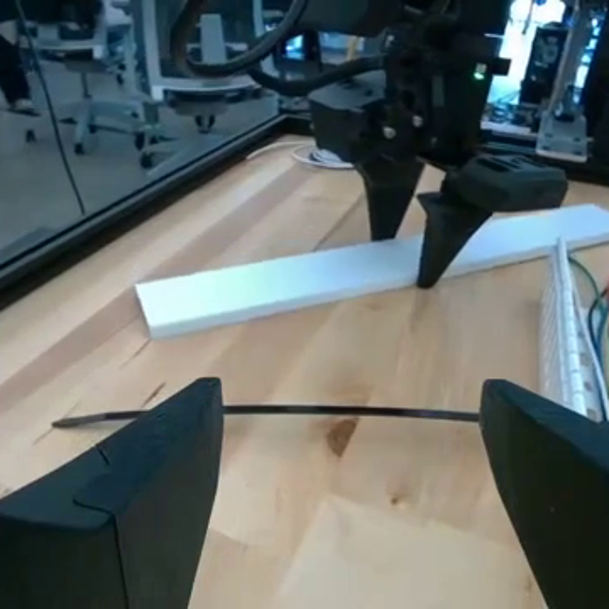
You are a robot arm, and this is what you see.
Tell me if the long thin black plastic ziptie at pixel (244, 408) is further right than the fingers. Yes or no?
no
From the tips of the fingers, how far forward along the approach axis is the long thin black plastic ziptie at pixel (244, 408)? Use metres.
0.144 m
